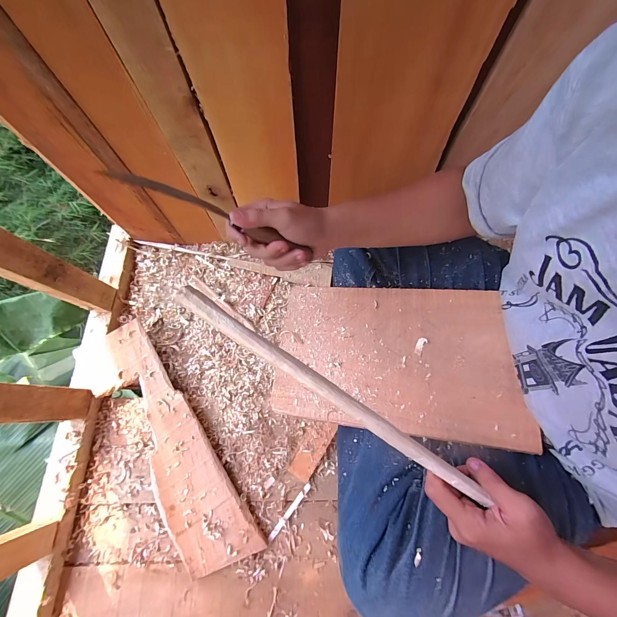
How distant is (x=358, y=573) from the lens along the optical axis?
0.933 ft

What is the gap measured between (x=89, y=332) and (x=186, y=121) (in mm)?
446

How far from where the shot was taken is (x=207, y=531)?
476 mm

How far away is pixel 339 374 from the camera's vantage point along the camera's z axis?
39.8cm

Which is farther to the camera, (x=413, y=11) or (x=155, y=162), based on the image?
(x=155, y=162)

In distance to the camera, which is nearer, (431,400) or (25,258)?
(431,400)

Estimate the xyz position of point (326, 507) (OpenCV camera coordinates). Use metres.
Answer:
(0.031, 0.351, 0.507)

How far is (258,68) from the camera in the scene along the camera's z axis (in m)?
0.32

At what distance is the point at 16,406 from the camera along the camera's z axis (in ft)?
1.32

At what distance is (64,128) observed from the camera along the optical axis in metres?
0.38

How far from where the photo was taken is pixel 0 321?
1.17 m

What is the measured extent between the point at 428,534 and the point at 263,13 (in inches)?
21.00

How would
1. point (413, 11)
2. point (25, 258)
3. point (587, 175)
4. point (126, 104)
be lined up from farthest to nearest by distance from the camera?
1. point (25, 258)
2. point (126, 104)
3. point (413, 11)
4. point (587, 175)

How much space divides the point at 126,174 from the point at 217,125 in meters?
0.18

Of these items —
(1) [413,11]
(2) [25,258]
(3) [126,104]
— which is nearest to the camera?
(1) [413,11]

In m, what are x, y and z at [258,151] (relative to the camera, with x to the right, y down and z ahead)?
(-0.074, -0.231, 0.428)

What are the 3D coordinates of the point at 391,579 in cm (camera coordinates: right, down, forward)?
(7.8, 25.6, 27.1)

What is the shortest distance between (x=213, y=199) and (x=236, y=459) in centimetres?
47.5

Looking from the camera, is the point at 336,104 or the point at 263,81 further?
the point at 336,104

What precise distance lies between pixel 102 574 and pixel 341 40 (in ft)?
2.71

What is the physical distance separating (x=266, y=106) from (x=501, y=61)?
0.900 feet

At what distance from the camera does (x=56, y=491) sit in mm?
480

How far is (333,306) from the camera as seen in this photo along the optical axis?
448 millimetres
